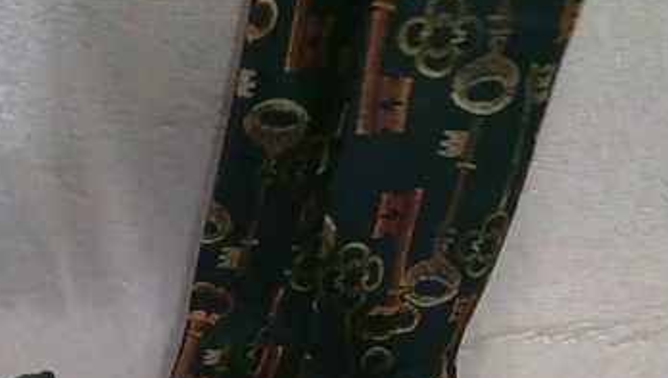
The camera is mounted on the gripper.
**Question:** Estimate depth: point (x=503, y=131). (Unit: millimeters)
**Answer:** 137mm, roughly.

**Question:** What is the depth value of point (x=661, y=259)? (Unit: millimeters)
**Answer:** It's 172mm away.

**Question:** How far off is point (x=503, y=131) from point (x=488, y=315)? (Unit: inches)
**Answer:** They're about 2.1in apart.

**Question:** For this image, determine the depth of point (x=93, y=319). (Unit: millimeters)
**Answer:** About 163mm from the camera.

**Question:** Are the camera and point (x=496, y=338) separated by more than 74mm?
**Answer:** Yes

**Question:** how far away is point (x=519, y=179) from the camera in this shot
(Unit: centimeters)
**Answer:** It's 14.3cm away.

